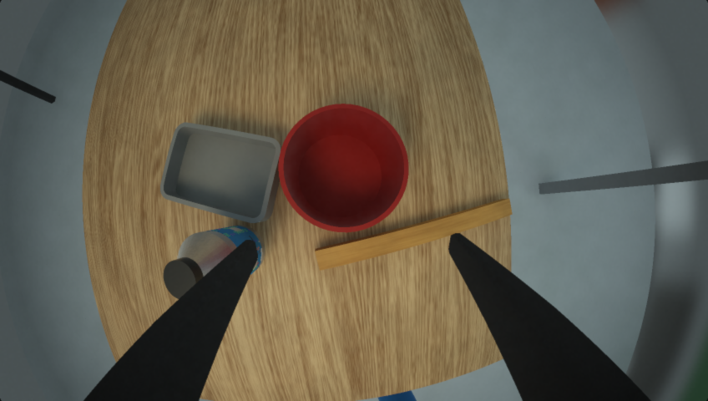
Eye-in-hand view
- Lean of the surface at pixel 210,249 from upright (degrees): 31 deg
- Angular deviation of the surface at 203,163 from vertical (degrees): 90 deg
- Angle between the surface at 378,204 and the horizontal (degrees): 82 deg
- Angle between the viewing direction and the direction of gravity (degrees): 7 deg
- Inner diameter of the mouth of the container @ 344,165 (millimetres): 118 mm
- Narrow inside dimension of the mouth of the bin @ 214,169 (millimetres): 87 mm
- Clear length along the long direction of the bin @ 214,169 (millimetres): 138 mm
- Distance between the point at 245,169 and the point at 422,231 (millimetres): 236 mm
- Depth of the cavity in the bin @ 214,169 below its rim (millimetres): 31 mm
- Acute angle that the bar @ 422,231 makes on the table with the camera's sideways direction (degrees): 13 deg
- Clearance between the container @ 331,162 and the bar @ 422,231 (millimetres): 21 mm
